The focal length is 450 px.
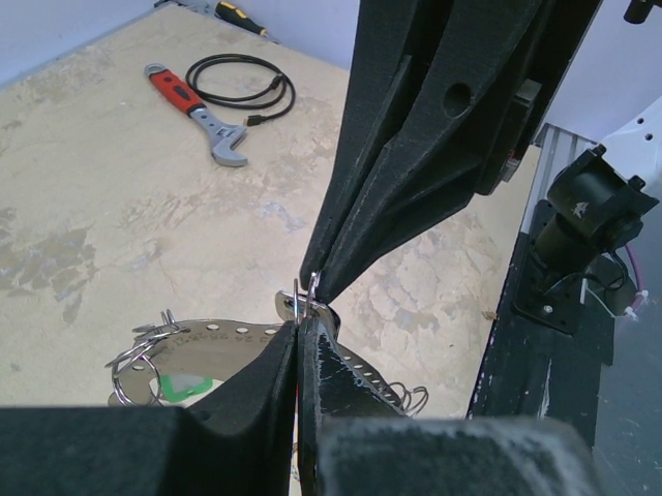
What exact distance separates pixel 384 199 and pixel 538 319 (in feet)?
1.321

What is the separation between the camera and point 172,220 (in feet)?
1.640

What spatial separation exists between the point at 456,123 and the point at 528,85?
0.042 meters

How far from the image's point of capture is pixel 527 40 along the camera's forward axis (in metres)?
0.126

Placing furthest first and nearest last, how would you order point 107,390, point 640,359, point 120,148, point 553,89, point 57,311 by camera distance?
point 120,148 > point 640,359 > point 57,311 > point 107,390 > point 553,89

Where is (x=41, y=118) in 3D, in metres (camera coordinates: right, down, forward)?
(-0.379, -0.170, 0.577)

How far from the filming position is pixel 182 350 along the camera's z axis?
161mm

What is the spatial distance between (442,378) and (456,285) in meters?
0.116

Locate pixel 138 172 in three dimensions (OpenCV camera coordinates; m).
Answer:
(-0.235, -0.092, 0.539)

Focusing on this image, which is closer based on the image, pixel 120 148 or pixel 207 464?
pixel 207 464

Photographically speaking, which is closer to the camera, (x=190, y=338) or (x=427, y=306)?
(x=190, y=338)

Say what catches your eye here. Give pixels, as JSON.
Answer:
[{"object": "keyring", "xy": [226, 331]}, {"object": "coiled black cable", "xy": [241, 83]}]

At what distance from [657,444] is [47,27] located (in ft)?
3.046

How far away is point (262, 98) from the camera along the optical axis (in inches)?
26.28

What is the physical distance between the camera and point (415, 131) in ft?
0.438

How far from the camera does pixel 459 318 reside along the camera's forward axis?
473 mm

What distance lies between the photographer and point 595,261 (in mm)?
523

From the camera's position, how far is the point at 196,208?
517mm
